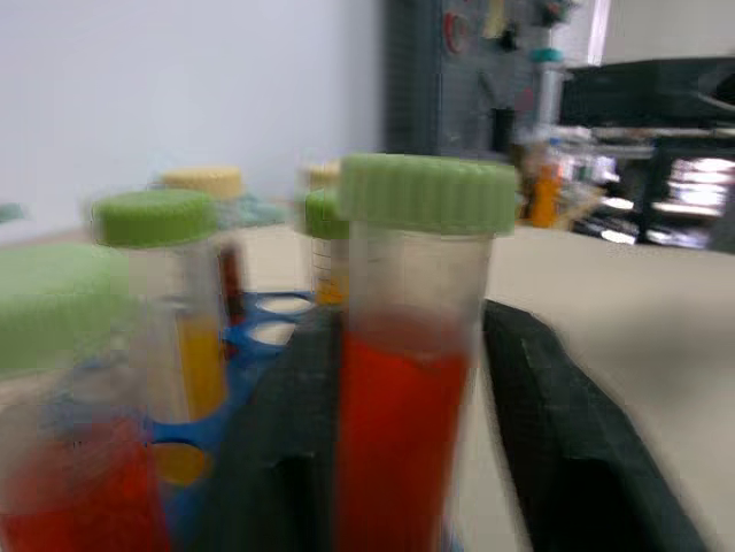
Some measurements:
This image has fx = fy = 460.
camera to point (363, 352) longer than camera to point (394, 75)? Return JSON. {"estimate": false}
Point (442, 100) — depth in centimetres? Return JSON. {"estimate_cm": 102.4}
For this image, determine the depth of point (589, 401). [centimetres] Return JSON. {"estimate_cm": 6.6}
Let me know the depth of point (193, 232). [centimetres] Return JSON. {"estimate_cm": 13.9}
